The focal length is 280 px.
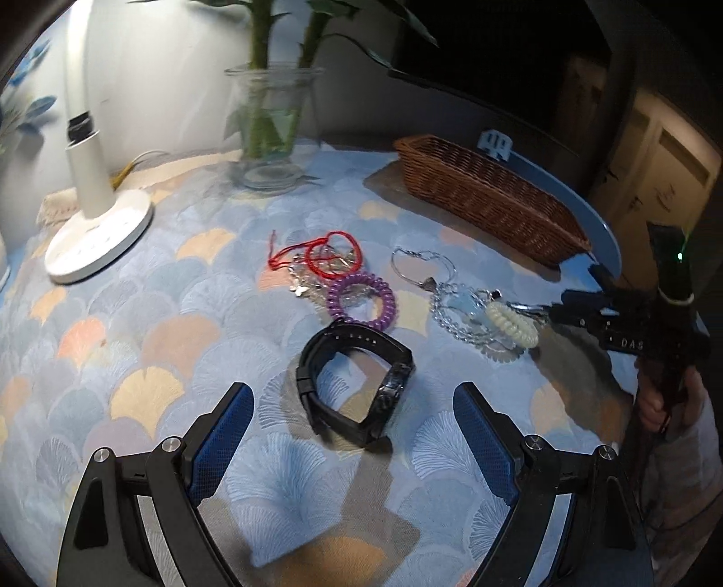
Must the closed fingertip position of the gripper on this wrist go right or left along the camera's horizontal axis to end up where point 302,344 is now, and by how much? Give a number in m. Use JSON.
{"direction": "left", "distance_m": 0.035}

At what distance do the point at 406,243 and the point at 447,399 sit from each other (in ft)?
0.544

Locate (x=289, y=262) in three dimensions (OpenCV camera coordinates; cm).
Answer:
(-5.5, -3.9, 22.8)

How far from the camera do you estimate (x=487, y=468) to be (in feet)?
0.242

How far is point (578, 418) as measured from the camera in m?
0.170

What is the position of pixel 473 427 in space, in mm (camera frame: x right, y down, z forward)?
(43, 43, 89)

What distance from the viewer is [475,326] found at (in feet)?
0.721

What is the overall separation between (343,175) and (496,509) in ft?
1.334

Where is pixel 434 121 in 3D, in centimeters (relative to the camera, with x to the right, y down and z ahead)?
(17.1, -40.7, 48.9)

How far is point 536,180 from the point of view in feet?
1.566

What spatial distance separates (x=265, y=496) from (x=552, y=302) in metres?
0.331

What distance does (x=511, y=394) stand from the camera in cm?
18.1

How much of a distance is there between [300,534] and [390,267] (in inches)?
8.56

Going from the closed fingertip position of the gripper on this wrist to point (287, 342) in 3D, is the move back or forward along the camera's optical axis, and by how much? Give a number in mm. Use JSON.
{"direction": "forward", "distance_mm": 51}

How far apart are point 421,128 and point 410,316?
48.7 cm

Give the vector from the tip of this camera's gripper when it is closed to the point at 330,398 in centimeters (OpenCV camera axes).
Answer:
(-1.5, 1.9, 3.0)

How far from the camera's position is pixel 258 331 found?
0.183 meters

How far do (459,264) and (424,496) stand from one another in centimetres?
21.8

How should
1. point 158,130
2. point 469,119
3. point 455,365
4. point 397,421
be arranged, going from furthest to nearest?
point 469,119 > point 158,130 > point 455,365 > point 397,421

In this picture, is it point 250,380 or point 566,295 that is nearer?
point 250,380

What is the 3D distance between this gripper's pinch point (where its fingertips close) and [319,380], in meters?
0.044

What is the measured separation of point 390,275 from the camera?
9.48 inches

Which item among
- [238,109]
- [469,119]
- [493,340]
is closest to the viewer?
[493,340]

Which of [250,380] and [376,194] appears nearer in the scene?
[250,380]

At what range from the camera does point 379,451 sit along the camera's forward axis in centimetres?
14.4

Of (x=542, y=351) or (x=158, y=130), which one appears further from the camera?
(x=158, y=130)

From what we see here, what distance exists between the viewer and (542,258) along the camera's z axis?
30.4cm
